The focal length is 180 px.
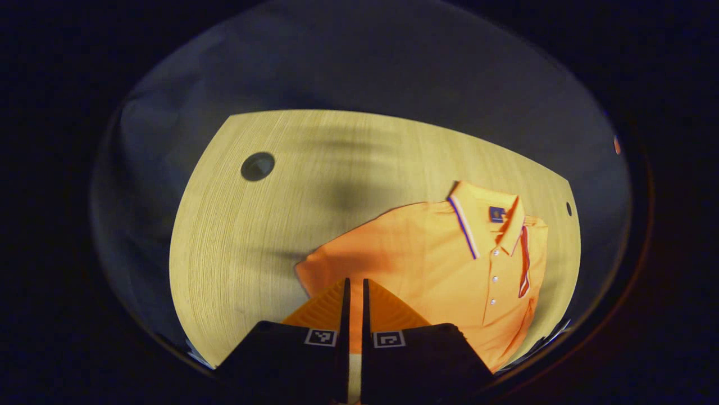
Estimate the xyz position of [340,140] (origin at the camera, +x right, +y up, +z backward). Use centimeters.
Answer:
(-2.7, 10.5, -23.7)

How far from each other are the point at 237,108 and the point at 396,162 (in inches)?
14.02

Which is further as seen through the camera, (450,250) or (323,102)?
(323,102)

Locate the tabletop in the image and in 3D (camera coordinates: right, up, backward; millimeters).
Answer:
(236, 247), at (-145, -56, -172)

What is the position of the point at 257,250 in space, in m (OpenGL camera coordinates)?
(-0.114, -0.057, -0.174)

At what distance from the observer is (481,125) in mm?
266

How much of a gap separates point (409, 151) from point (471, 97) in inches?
7.45

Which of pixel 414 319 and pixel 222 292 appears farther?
pixel 222 292

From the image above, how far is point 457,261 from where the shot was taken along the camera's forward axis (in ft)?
0.60

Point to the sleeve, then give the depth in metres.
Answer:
(320, 270), 0.172 metres

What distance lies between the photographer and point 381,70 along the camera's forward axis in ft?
0.68

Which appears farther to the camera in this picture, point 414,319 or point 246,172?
point 246,172

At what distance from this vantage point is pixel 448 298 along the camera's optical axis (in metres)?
0.16

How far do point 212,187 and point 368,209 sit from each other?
22.7 cm

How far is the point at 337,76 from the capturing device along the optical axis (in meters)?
0.22

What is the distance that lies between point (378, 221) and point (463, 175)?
15.6 cm

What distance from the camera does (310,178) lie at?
0.21m

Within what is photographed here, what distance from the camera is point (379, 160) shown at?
0.752ft

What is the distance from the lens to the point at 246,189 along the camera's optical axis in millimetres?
199

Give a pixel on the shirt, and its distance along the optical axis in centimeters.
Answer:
(449, 270), 17.7 centimeters
